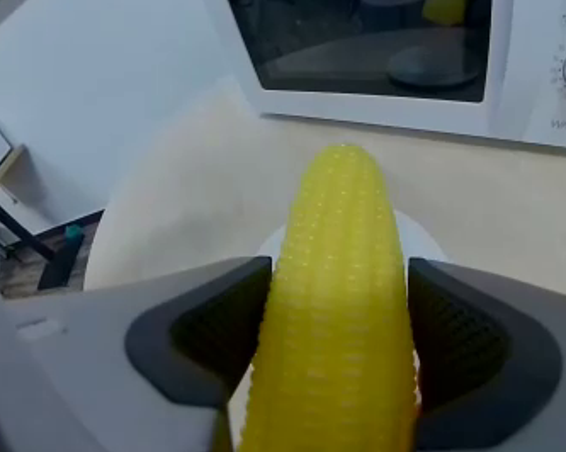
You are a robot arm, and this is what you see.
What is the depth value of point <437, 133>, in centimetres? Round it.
23 centimetres
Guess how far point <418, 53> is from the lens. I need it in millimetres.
165 millimetres
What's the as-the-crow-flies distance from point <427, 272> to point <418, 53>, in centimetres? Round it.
20 centimetres
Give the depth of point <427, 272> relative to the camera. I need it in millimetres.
76 millimetres
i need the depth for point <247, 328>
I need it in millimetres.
88 millimetres
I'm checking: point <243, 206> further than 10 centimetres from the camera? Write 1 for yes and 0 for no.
1
